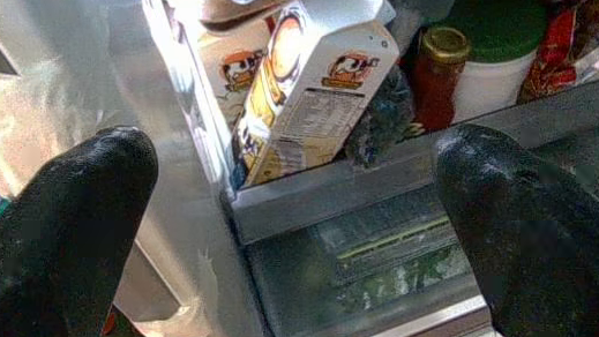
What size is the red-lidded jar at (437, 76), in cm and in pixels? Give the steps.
Real span ≈ 9.4 cm
Edge pixels: (424, 130), (449, 27)
Span in the image = √((449 - 424)² + (130 - 27)²) = 106 px
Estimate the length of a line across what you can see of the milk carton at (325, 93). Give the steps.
Real span ≈ 8.7 cm
Edge pixels: (265, 55), (359, 115)
Span in the image = √((359 - 265)² + (115 - 55)²) = 112 px
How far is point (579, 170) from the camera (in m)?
0.502
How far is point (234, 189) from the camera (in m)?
0.402
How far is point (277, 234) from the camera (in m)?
0.488
